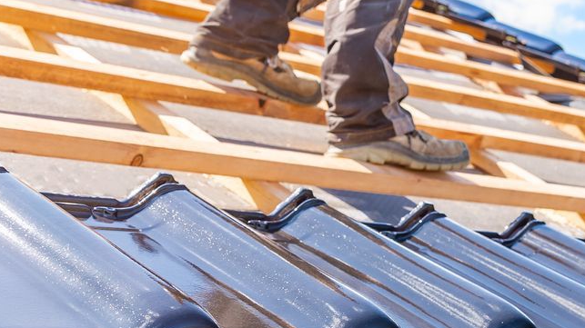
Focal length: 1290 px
> In the real world, how long is the boot sole at (397, 160) (m)? Tell me briefly.
Somewhere around 0.26 m.
> How far do you reckon the wooden plank at (79, 141) is from the boot sole at (397, 160) (m)? Answer in a sentence.
The distance is about 0.64 m.
> Whats the length of the brown leather work boot at (409, 153)
In m, please. Answer in a sentence.
I'd say 0.27 m.
